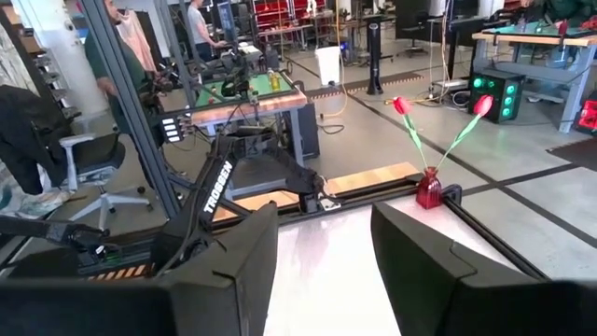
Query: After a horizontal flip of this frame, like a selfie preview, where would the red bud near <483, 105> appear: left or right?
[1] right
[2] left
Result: 2
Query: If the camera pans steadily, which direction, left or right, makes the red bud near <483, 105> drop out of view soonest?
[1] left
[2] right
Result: 1
